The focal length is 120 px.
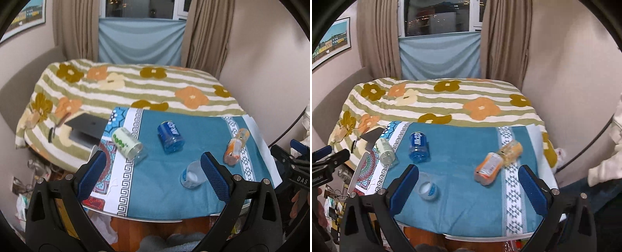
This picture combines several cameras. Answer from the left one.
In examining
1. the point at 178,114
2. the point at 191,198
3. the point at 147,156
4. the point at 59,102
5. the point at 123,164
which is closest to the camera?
the point at 191,198

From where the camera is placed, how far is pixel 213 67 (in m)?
1.41

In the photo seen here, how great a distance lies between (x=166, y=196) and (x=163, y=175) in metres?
0.07

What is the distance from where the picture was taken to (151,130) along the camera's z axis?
1.442ft

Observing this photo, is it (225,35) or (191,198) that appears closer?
(191,198)

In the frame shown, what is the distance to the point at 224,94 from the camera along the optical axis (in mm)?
981

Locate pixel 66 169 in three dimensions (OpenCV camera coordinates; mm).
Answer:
(-534, 307, 537)

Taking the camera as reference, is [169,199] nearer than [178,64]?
Yes

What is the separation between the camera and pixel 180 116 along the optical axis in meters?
0.51

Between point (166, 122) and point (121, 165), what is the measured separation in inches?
7.88

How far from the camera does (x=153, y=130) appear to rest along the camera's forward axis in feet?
1.45

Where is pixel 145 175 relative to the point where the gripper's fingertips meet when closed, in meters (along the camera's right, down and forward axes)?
(-0.025, 0.131, 0.191)

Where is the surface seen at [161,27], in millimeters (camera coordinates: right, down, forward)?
(95, -1143, 1173)

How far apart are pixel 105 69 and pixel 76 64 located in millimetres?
397

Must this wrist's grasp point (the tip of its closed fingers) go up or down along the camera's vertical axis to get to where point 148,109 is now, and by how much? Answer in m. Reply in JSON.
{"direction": "up", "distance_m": 0.100}

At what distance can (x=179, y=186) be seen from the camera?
0.30m

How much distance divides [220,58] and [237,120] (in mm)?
1168

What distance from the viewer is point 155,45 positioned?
1347mm

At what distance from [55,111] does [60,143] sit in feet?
0.99

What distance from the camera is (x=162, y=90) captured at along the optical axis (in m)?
0.95

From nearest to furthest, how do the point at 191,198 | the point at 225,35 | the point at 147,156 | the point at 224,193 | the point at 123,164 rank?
the point at 224,193 < the point at 191,198 < the point at 123,164 < the point at 147,156 < the point at 225,35

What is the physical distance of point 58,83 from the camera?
0.78 m

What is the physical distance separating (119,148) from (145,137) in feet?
0.36

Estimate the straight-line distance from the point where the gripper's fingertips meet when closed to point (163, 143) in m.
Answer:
0.28

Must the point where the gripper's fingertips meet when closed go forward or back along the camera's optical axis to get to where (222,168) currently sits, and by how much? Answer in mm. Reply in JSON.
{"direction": "back", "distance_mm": 51}

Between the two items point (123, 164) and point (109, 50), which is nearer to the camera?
point (123, 164)

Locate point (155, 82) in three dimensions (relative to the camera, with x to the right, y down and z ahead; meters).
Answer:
(0.010, -0.326, 1.022)
